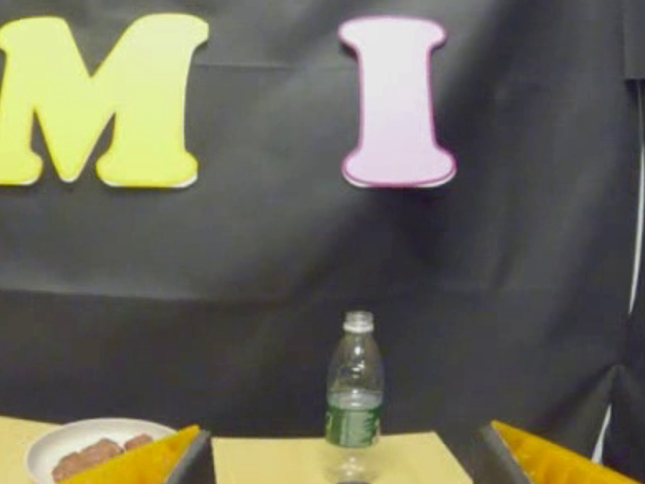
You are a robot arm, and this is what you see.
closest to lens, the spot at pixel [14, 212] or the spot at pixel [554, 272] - The spot at pixel [14, 212]
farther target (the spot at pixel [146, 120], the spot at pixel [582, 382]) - The spot at pixel [582, 382]
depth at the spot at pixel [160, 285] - 739 mm
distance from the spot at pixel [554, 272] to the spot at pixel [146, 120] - 701 mm
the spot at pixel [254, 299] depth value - 759 mm
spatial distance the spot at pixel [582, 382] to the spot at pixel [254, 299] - 610 mm
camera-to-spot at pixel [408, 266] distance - 793 mm
